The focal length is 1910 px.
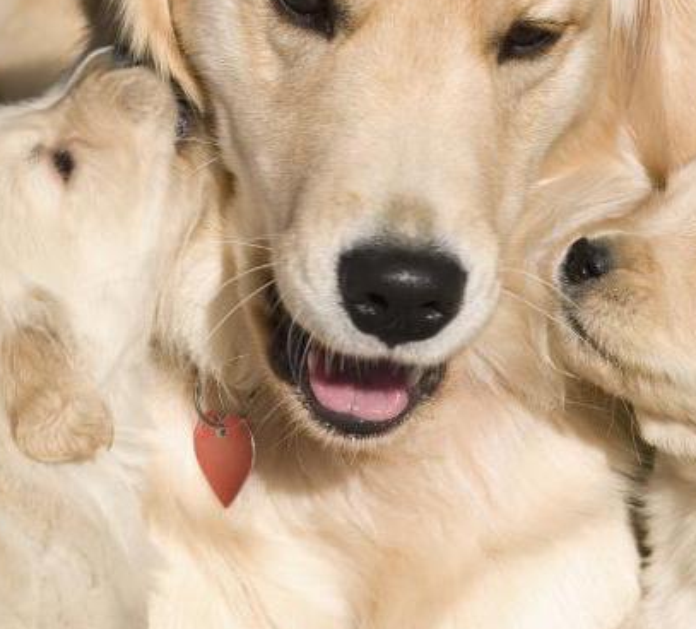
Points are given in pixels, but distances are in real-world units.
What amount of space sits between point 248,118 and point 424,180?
0.39 m

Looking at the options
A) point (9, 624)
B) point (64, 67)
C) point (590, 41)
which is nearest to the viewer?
point (9, 624)

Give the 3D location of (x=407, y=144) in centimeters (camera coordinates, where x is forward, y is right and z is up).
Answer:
(297, 9, 26)

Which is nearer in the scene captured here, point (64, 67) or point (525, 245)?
point (525, 245)

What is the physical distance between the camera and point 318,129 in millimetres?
3026

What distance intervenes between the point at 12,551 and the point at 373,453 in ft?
2.66

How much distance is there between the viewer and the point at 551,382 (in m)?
3.49

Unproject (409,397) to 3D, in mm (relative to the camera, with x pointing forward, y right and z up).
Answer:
(3203, 103, -139)

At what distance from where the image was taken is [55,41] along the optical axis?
13.6 feet

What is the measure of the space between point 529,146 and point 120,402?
0.83m

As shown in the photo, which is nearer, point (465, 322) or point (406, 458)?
point (465, 322)

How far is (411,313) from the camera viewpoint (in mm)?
2918

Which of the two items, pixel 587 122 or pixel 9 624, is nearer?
pixel 9 624

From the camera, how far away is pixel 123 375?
3312mm

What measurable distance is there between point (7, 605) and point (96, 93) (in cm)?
90

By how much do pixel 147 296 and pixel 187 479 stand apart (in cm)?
36

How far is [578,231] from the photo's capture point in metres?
3.35

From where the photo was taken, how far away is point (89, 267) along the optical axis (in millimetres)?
3190

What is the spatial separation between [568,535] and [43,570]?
1.00 metres

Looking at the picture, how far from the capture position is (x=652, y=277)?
10.0ft

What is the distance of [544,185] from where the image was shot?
3.49 metres

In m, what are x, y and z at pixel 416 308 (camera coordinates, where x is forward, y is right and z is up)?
(2.91, 0.10, 0.01)

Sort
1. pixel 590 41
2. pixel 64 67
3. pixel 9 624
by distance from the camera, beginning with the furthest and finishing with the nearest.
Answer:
pixel 64 67, pixel 590 41, pixel 9 624
